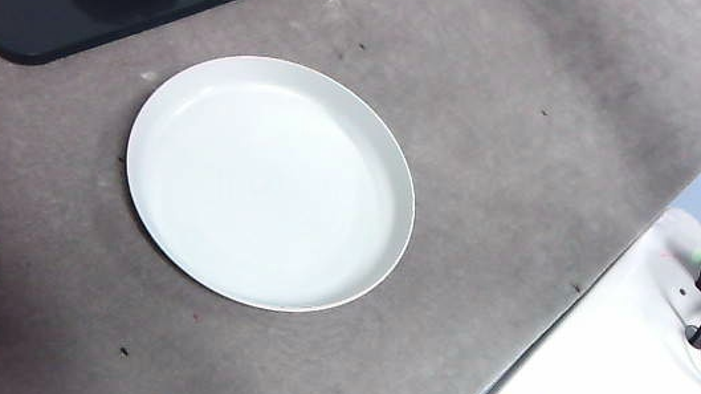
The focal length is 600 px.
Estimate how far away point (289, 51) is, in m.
0.446
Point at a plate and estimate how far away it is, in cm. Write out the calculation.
Location: (270, 181)
Edge pixels: (136, 117), (404, 251)
Size in the image = sqrt((404 - 136)^2 + (251 - 117)^2) = 300 px
Actual size ≈ 18.7 cm
Distance from the camera = focal length * actual size / size in the image = 600 * 18.7 / 300 = 37.4 cm
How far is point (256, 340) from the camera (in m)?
0.352
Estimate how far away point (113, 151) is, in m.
0.368
